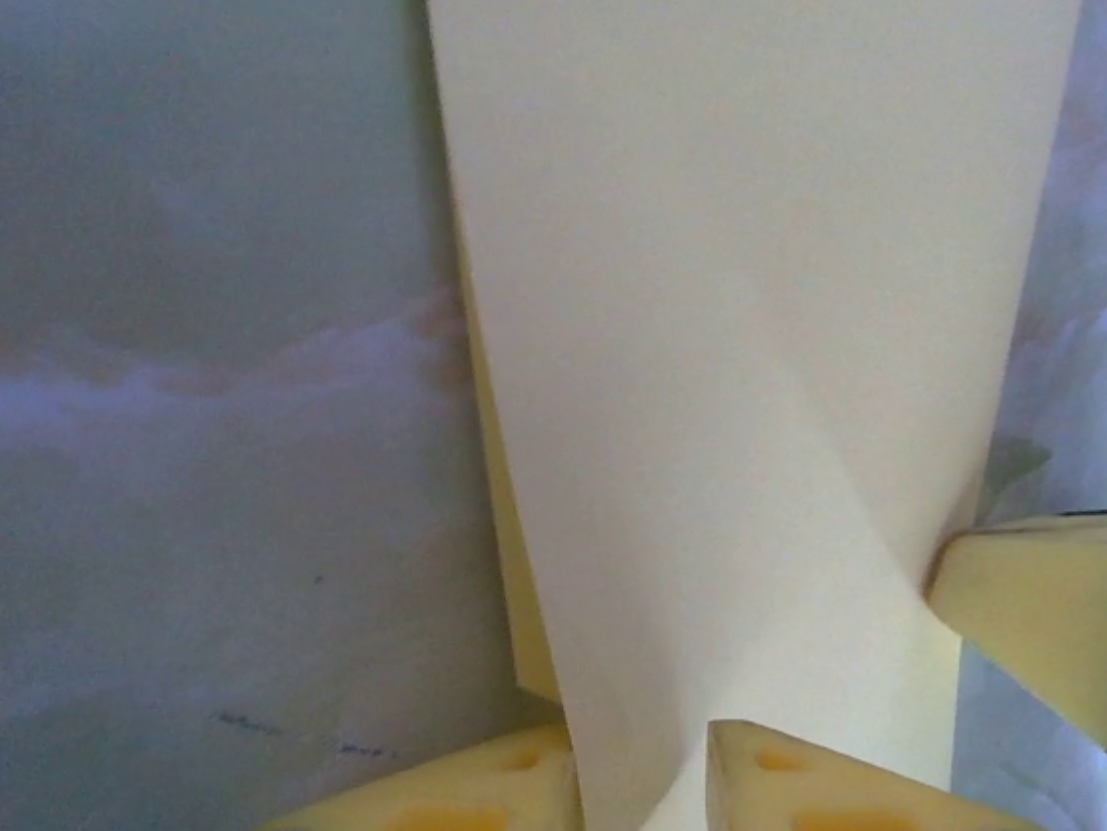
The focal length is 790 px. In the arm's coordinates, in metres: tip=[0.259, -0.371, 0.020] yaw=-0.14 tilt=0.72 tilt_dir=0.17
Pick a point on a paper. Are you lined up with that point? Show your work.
Paper: at (746, 204)
Going straight down, the gripper lands at: (623, 693)
Error right in the picture ~ 0.017 m
Error up in the picture ~ 0.059 m
Picture right, in the arm's axes = (cos(yaw), sin(yaw)) = (cos(-0.14), sin(-0.14)) = (0.990, -0.140)
Picture up, in the arm's axes = (-sin(yaw), cos(yaw)) = (0.140, 0.990)
Move = error right * picture right + error up * picture up = 0.017 * (0.990, -0.140) + 0.059 * (0.140, 0.990) = (0.025, 0.056) m
New position = tip + move = (0.259, -0.371) + (0.025, 0.056) = (0.284, -0.315) m
Distance to move = sqrt(0.025**2 + 0.056**2) = 0.061 m
Lined up (within 0.02 m)? 0.061 >= 0.02, so no
